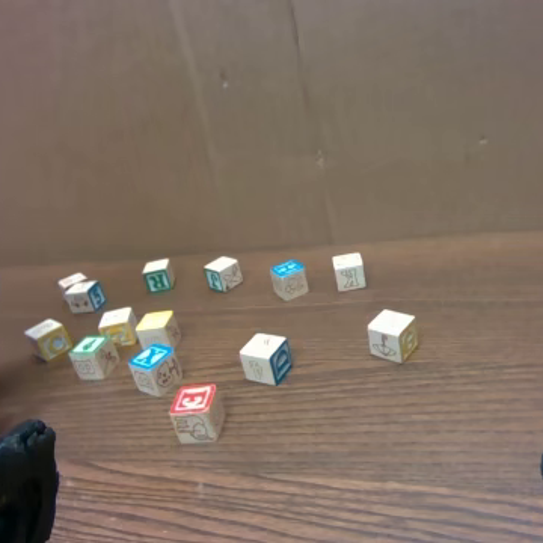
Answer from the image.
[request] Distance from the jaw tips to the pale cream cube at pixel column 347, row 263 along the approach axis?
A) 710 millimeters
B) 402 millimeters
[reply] B
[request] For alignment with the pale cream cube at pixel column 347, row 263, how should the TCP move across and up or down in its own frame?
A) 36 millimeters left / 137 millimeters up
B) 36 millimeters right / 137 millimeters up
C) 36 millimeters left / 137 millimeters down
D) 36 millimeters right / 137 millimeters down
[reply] D
